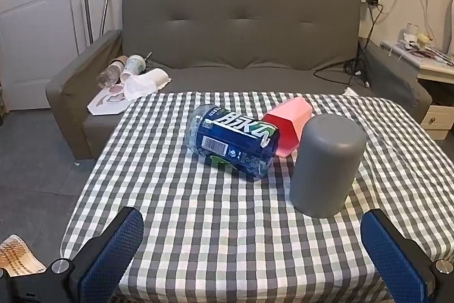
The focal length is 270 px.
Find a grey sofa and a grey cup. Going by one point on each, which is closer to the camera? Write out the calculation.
Grey sofa: at (240, 46), depth ≈ 118.6 cm
Grey cup: at (327, 165), depth ≈ 24.9 cm
Depths: 24.9 < 118.6
Closer: grey cup
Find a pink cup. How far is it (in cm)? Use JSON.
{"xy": [290, 124], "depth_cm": 34.9}
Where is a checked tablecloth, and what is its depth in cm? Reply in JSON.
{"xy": [218, 228], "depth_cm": 27.2}
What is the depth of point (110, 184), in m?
0.306
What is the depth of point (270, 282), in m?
0.221
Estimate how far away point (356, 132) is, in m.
0.257
